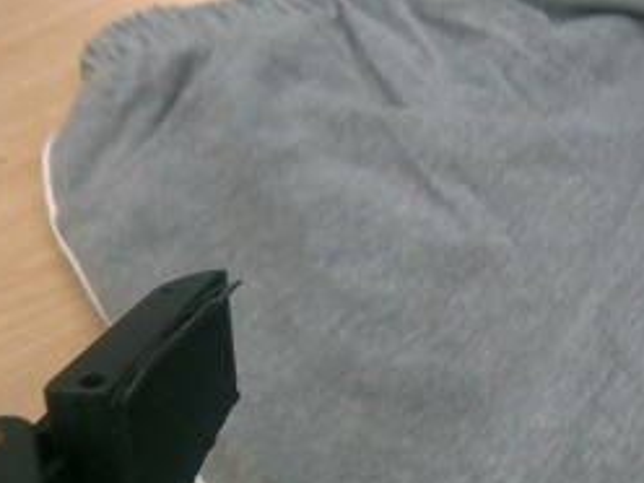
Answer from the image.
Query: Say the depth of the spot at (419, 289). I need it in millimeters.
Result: about 189 mm
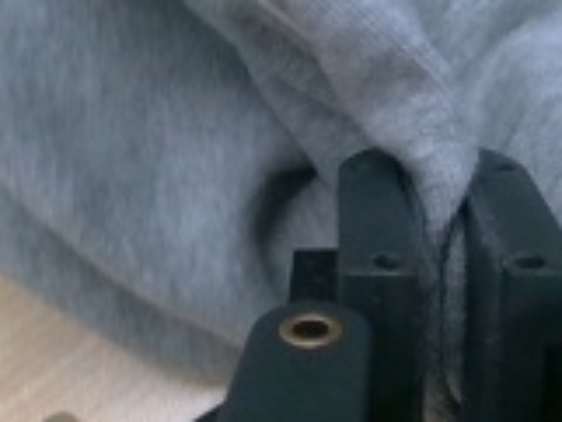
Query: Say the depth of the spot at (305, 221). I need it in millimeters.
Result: about 110 mm
